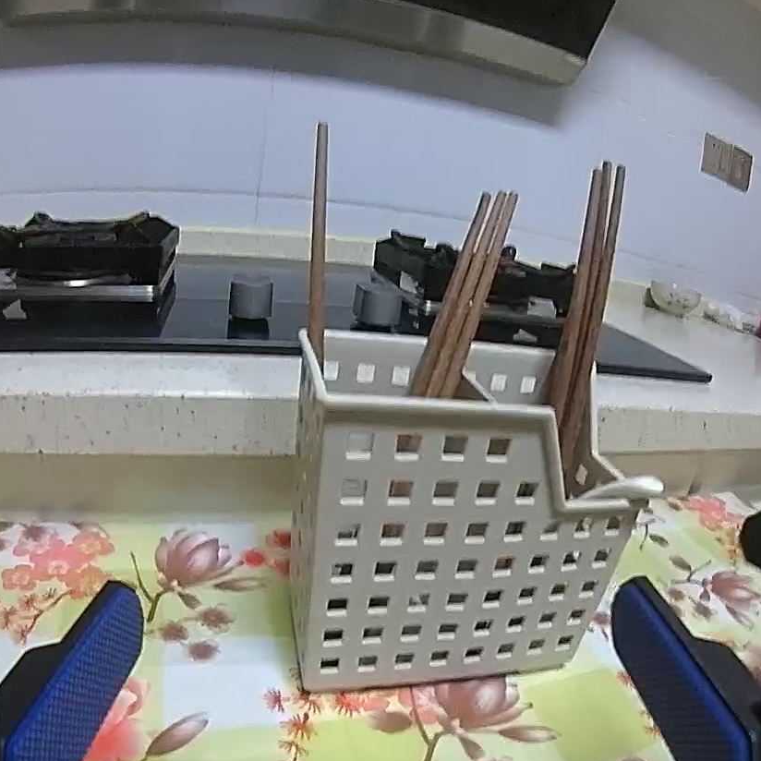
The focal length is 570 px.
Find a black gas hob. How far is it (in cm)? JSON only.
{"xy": [161, 329], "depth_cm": 38.6}
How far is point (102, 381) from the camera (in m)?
0.298
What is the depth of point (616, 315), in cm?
82.4
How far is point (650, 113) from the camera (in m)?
0.918
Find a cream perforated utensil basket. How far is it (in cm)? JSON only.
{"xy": [443, 546], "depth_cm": 21.5}
